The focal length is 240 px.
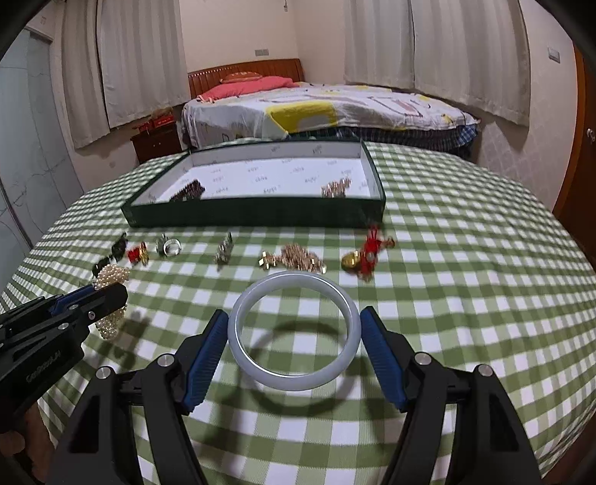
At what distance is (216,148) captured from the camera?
1.324 ft

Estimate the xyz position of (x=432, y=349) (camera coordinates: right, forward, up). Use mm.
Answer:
(90, 125, -70)

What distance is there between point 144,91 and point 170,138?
0.677 metres

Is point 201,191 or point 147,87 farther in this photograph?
point 147,87

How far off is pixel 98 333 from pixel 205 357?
162mm

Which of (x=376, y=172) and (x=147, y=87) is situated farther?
(x=147, y=87)

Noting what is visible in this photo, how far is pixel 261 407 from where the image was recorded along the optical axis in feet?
0.357

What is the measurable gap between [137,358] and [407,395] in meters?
0.176

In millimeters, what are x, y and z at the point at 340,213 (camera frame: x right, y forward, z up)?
(40, 221, 28)

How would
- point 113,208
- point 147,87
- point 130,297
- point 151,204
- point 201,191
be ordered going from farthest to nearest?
point 147,87
point 113,208
point 201,191
point 151,204
point 130,297

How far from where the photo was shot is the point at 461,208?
10.05 inches

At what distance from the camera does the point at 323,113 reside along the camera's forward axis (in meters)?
0.619

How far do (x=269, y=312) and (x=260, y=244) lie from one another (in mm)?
78

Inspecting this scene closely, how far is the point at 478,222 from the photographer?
0.756 feet

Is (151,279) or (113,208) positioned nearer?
(151,279)

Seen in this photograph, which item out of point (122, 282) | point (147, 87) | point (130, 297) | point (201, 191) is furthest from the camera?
point (147, 87)

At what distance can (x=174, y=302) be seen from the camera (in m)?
0.172

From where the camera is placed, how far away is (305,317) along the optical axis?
0.157 metres

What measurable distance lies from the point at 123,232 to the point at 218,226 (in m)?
0.144

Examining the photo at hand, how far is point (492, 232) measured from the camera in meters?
0.214

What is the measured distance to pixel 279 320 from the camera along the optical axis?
0.514 feet

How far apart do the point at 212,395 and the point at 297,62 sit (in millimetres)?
3231

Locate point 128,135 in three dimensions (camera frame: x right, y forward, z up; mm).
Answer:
(-1759, 1786, 1157)
